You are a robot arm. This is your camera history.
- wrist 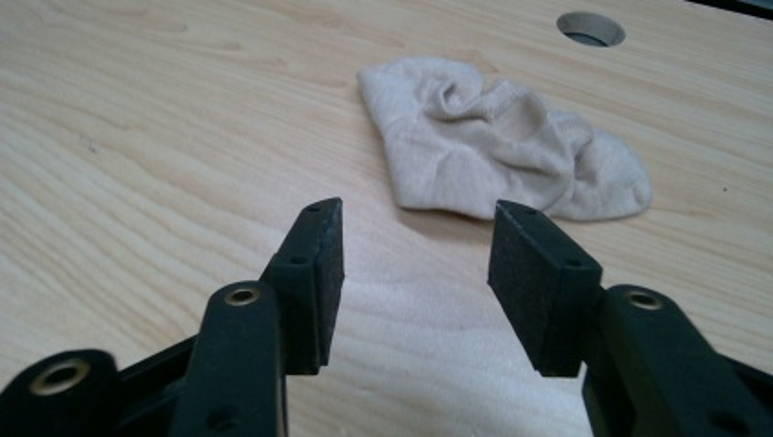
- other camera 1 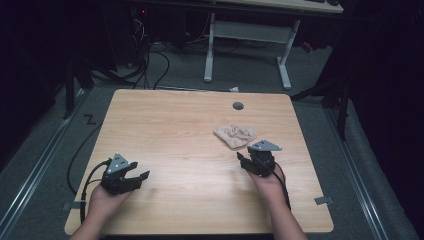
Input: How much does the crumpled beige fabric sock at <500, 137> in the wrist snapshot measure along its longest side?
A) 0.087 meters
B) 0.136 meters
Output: B
